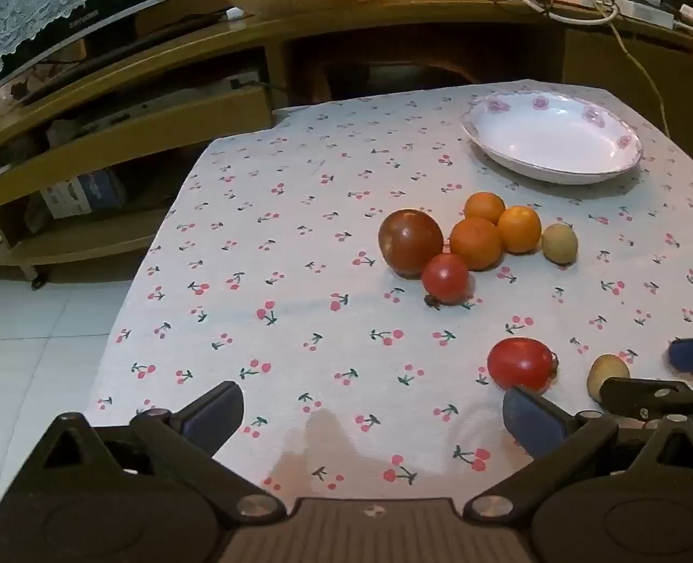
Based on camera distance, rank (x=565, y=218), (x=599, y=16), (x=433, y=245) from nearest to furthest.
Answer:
(x=433, y=245), (x=565, y=218), (x=599, y=16)

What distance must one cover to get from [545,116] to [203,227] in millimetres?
369

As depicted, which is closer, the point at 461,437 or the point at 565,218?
the point at 461,437

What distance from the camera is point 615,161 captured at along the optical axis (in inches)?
11.85

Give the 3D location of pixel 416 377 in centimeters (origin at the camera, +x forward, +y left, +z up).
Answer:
(20.7, -3.7, -5.1)

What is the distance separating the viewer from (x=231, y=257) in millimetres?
299

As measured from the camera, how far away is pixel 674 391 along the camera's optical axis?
119 mm

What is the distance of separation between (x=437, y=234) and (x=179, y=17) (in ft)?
2.577

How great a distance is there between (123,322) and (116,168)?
1.632 ft

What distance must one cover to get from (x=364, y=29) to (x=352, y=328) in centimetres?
52.0

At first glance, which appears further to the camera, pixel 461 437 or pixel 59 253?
pixel 59 253

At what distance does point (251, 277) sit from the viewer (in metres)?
0.280

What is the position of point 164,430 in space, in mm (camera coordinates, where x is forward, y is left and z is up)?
(82, 43, -34)

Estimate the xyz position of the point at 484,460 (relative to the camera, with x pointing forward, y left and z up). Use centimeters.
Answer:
(16.8, -6.4, -8.4)

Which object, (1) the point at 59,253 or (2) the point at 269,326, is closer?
(2) the point at 269,326

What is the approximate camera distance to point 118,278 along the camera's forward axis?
0.727 meters

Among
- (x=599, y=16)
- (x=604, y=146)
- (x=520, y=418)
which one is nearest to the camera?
(x=520, y=418)

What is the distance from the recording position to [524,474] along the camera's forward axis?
0.065 meters

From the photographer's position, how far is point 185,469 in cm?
6.8

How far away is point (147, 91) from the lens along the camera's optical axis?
0.501 metres

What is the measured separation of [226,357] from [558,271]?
221mm

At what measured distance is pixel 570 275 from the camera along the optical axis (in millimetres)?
238

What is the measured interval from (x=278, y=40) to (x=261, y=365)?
41.1 cm
